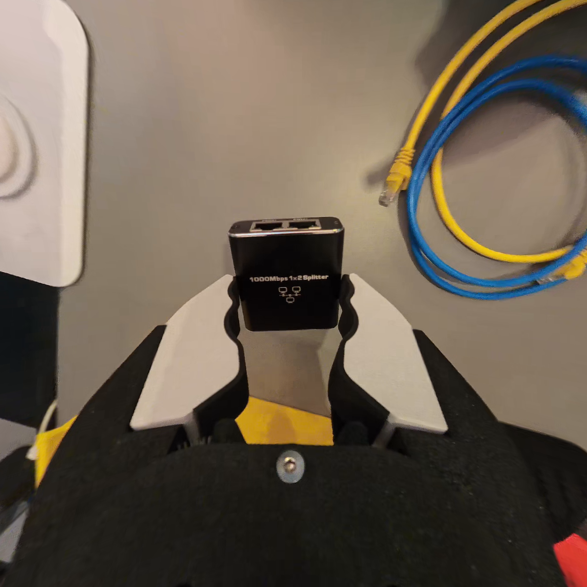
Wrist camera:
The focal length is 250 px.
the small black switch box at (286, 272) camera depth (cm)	11.9
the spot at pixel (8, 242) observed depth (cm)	23.3
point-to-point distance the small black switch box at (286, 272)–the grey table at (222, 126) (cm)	15.6
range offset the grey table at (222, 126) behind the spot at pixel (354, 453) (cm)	14.6
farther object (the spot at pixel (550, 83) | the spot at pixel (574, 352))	spot at pixel (574, 352)
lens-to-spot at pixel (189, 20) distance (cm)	18.1
